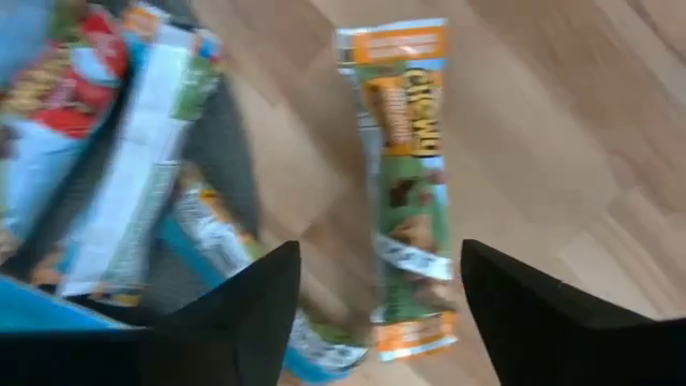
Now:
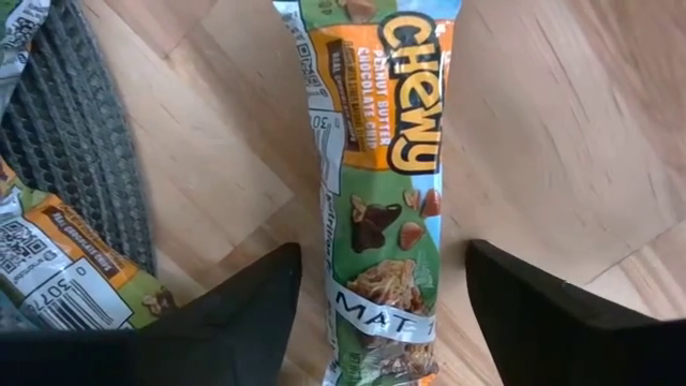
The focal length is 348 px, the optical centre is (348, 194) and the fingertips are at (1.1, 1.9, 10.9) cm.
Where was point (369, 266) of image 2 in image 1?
[400, 219]
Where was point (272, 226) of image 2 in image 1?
[335, 210]
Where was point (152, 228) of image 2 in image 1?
[259, 212]
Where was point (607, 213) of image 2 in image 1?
[569, 186]
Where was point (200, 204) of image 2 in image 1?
[291, 197]
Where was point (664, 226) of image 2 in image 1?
[614, 194]
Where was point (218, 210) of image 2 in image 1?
[300, 200]
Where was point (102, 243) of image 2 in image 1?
[232, 219]
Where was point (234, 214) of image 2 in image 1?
[311, 203]
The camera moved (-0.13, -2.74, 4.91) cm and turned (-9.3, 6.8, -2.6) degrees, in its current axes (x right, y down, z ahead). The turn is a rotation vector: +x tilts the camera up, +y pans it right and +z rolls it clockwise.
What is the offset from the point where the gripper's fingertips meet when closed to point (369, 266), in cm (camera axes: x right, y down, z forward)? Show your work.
Same point in image 1: (400, 219)
Lens distortion: small
With the camera's turn undone = (400, 219) rotated by (9.3, -6.8, 2.6) degrees = (358, 164)
Disparity in y = 164 - 266 = -102 px
Pixels from centre = 164 - 194 = -30 px
Depth = (focal length × move down - pixels from centre × move ahead) / disparity = (348 × (-2.74) - (-30) × 4.91) / (-102) = (-953.52 - (-147.3)) / (-102) = -806.22 / (-102) = 7.9 cm
Right of the camera = (x - centre x) × depth / focal length = (369 - 348) × 7.9 / 348 = 0.5 cm
Down from the camera = (y - centre y) × depth / focal length = (266 - 194) × 7.9 / 348 = 1.6 cm
From the fingertips = (right, down, depth) - fingertips = (0.5, 1.6, 7.9) - (1.1, 1.9, 10.9) = (-0.6, -0.3, -3.0) cm
Between the fingers? maybe
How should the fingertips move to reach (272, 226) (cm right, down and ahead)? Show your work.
Same point in image 1: (335, 210)
Lens distortion: small
With the camera's turn undone = (335, 210) rotated by (9.3, -6.8, 2.6) degrees = (294, 152)
Disparity in y = 152 - 226 = -74 px
Pixels from centre = 152 - 194 = -42 px
Depth = (focal length × move down - pixels from centre × move ahead) / disparity = (348 × (-2.74) - (-42) × 4.91) / (-74) = (-953.52 - (-206.22)) / (-74) = -747.3 / (-74) = 10.1 cm
Right of the camera = (x - centre x) × depth / focal length = (272 - 348) × 10.1 / 348 = -2.2 cm
Down from the camera = (y - centre y) × depth / focal length = (226 - 194) × 10.1 / 348 = 0.9 cm
From the fingertips = (right, down, depth) - fingertips = (-2.2, 0.9, 10.1) - (1.1, 1.9, 10.9) = (-3.3, -1.0, -0.8) cm
Between the fingers? maybe
